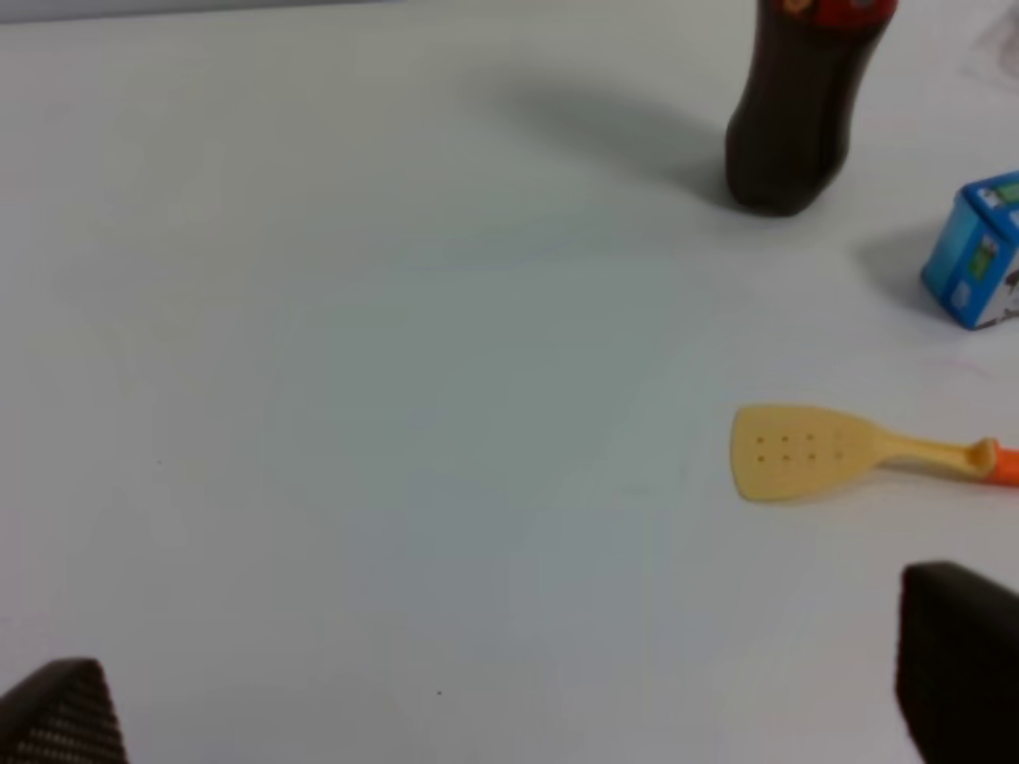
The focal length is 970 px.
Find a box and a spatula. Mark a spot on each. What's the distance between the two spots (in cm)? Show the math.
Box: at (975, 253), depth ≈ 46.3 cm
Spatula: at (812, 454), depth ≈ 43.3 cm
Difference in the image plane ≈ 12.6 cm
Depth difference = 46.3 - 43.3 = 3.0 cm
Straight-line distance = √(difference in the image plane² + depth difference²) = √(12.6² + 3.0²) = 13.0 cm
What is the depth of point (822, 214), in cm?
53.5
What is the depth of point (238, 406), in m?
0.46
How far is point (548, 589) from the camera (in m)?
0.40
